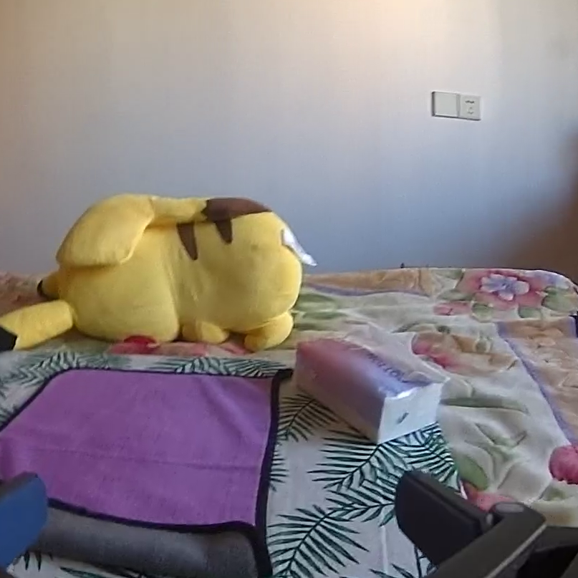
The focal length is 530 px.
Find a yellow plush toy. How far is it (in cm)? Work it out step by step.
Location: (155, 268)
Opposite edges: (146, 195), (147, 336)
Apparent size = √((147 - 146)² + (336 - 195)²) = 141 px
Physical size ≈ 21.2 cm
Distance = focal length × physical size / apparent size = 530 × 21.2 / 141 = 79.7 cm
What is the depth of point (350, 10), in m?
1.39
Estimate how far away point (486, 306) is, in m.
0.87
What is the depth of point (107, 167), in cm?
171.6
